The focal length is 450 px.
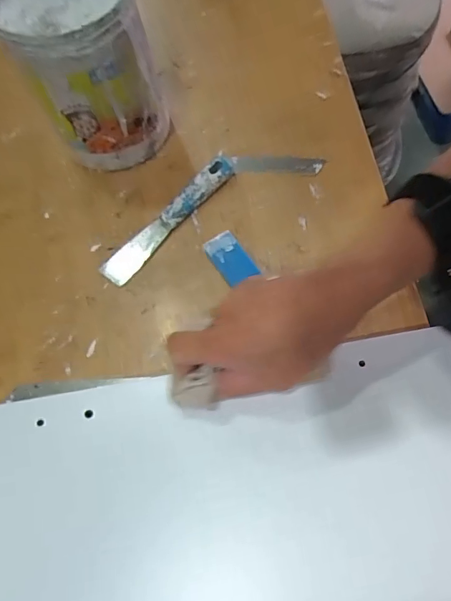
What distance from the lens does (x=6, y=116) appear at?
1.479 ft

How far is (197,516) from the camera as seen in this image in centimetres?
28.6

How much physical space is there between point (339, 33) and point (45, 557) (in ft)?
2.441

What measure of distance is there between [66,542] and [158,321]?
161 mm

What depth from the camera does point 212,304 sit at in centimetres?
35.3

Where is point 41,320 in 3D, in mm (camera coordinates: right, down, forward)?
(-137, 18, 369)

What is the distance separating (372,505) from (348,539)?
27 millimetres

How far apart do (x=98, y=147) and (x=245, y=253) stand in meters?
0.148

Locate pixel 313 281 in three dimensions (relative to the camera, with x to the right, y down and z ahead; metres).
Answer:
(0.054, -0.011, 0.270)

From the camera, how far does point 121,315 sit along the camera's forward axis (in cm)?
36.3

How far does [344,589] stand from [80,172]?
1.276ft

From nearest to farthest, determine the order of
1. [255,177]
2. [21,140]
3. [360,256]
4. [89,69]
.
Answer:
[360,256] → [89,69] → [255,177] → [21,140]

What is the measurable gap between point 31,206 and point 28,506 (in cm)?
24.4

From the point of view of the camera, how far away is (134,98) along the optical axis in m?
0.377

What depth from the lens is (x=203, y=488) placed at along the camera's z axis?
0.293m

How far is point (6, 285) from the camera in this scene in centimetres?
38.7

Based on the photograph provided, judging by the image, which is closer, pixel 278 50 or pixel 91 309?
pixel 91 309

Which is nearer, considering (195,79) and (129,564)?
(129,564)

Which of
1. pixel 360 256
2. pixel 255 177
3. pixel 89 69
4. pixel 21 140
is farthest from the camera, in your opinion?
pixel 21 140

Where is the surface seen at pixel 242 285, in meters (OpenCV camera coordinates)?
(0.013, -0.009, 0.301)

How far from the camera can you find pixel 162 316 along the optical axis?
356 millimetres

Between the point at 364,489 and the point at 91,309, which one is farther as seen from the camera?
the point at 91,309

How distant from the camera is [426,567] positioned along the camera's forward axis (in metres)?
0.245
